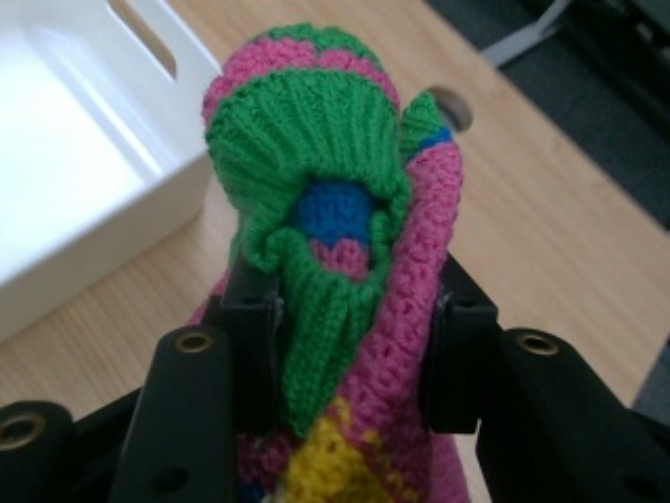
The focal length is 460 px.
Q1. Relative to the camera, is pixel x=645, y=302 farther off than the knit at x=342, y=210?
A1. Yes.

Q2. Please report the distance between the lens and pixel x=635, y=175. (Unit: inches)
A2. 59.0 in.

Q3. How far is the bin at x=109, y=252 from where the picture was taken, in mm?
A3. 218 mm.

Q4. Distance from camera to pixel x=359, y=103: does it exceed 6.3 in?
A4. No.

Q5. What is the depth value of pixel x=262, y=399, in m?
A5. 0.076 m.

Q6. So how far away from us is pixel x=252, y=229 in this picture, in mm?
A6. 86 mm.

